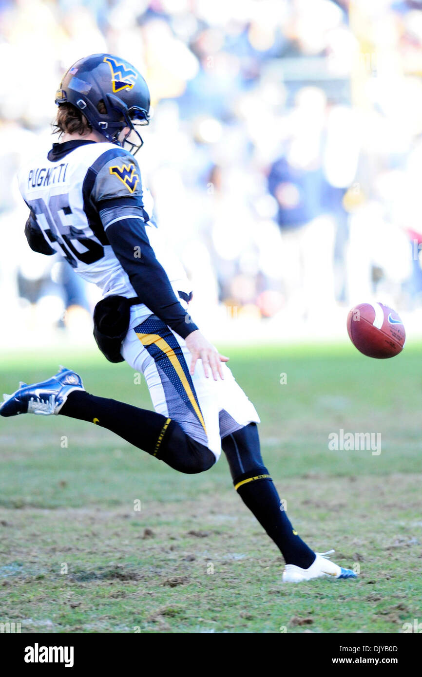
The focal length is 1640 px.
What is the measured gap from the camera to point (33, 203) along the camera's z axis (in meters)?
6.08

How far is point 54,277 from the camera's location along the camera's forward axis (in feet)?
98.4

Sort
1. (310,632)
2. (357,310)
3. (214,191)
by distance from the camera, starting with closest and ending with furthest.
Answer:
(310,632)
(357,310)
(214,191)

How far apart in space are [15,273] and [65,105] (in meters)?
24.2

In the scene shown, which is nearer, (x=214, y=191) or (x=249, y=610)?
(x=249, y=610)

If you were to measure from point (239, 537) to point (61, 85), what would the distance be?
274 centimetres

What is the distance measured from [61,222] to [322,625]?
69.5 inches

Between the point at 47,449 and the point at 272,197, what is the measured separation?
769 inches

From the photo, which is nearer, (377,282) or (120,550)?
(120,550)

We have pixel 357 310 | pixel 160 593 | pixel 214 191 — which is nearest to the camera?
pixel 160 593

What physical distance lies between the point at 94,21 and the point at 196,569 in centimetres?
2721

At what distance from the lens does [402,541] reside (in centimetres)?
754

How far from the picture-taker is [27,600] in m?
5.94

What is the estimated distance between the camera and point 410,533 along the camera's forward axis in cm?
786

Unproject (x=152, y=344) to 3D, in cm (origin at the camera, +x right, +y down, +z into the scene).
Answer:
(-22, 2, 602)

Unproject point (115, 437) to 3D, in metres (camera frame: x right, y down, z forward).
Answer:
(-0.86, 0.89, 14.80)

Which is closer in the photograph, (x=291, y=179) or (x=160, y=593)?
(x=160, y=593)

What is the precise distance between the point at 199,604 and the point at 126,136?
185 centimetres

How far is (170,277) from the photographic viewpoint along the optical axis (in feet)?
20.2

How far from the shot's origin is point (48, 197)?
19.5 feet

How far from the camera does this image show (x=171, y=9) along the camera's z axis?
3362 cm

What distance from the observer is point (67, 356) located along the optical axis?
23.6 m

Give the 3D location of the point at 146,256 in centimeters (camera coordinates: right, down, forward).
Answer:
(-22, -28, 566)
